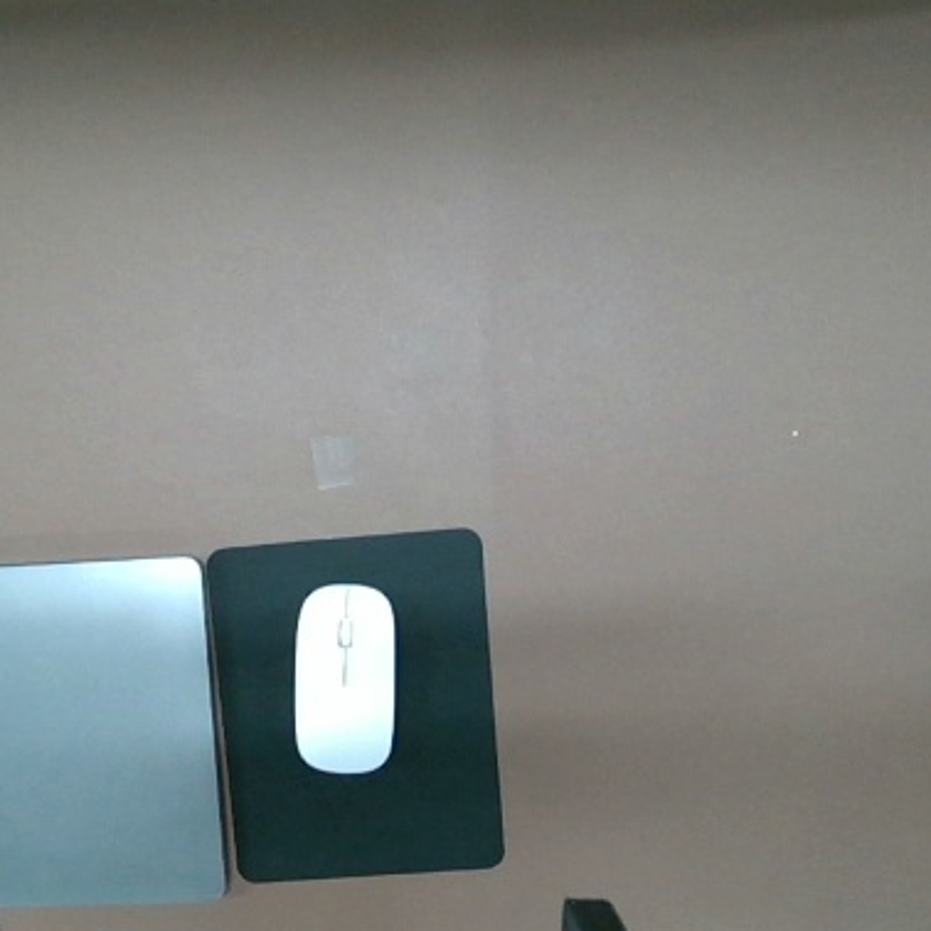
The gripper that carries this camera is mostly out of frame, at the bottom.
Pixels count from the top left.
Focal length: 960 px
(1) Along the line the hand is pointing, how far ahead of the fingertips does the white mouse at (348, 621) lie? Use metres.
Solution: 0.402
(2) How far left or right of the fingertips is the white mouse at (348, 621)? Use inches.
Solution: right 0.5
